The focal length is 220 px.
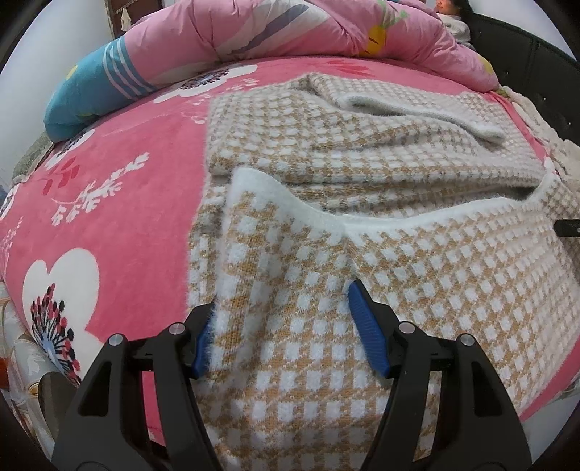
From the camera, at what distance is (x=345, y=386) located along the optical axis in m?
0.078

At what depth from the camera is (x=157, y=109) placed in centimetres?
33.9

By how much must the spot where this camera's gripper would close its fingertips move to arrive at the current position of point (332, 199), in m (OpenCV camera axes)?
(0.026, -0.054, 0.008)

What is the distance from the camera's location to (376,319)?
0.082 metres

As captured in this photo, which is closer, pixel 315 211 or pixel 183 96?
pixel 315 211

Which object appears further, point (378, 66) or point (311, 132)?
point (378, 66)

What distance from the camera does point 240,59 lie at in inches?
19.17

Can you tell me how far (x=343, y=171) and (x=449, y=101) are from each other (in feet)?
0.740

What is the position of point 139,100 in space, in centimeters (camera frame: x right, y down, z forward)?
(-41.3, -35.0, 41.9)

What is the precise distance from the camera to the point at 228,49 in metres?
0.438

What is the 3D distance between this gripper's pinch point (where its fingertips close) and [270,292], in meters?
0.034

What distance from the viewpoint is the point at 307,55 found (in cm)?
47.0

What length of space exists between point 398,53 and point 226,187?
70.5cm

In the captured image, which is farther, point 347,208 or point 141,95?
point 141,95

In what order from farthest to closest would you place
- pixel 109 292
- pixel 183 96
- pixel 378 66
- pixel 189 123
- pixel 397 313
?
pixel 378 66 → pixel 183 96 → pixel 189 123 → pixel 109 292 → pixel 397 313

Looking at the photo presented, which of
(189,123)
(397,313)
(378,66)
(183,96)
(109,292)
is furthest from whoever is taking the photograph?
(378,66)

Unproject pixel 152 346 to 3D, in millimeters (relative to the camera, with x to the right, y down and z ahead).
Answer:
(-51, 42, 61)

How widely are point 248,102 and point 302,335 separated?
0.615ft

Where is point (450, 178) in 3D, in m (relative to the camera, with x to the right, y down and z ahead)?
(0.114, -0.037, 0.127)

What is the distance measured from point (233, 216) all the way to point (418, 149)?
0.146 metres

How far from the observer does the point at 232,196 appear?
0.344 feet

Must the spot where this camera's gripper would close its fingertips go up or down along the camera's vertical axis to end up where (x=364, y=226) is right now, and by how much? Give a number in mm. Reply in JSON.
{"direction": "up", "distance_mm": 37}

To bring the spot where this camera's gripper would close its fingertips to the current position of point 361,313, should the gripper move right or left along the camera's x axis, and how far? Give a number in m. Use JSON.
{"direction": "right", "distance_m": 0.032}

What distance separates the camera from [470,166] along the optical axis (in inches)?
4.89

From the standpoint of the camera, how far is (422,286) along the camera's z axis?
0.103 meters

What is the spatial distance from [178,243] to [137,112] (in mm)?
438

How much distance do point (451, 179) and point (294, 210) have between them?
117 mm
